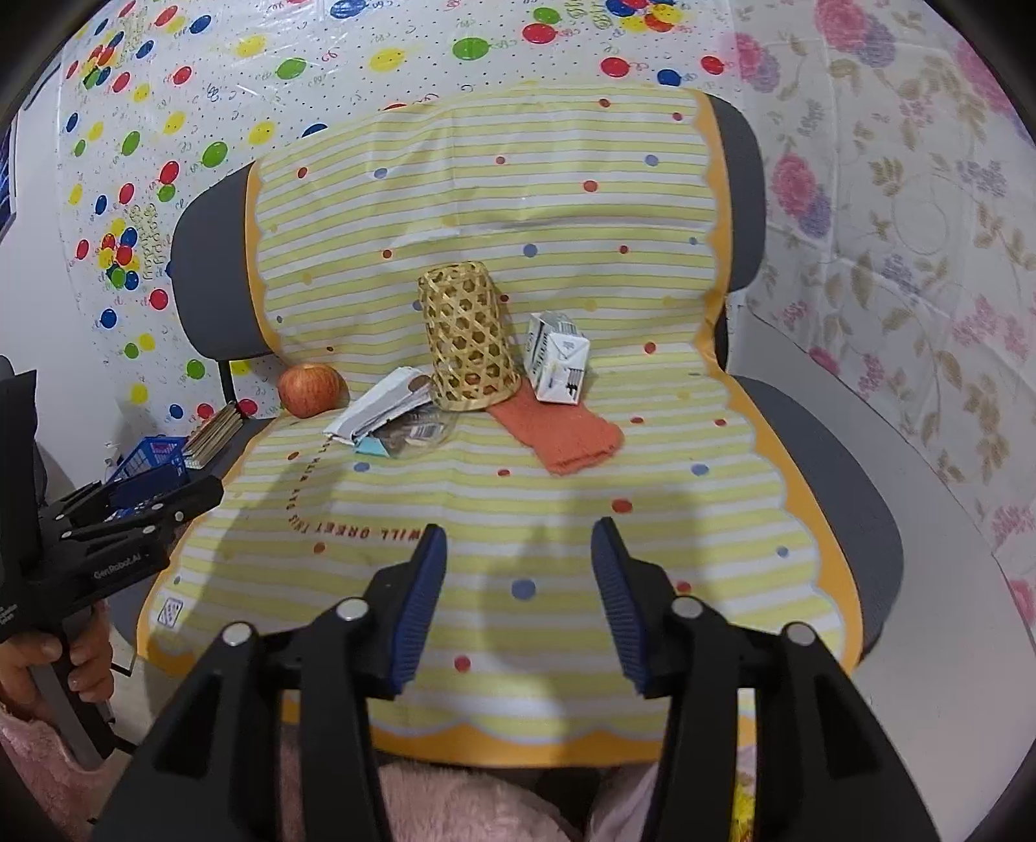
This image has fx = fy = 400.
Question: If the woven bamboo cup were turned to face toward the apple, which way would it face in the image, left or right?
Answer: left

Question: Which way should a virtual pan shift the view, right or left, so that the apple drifts toward the centre?
Answer: left

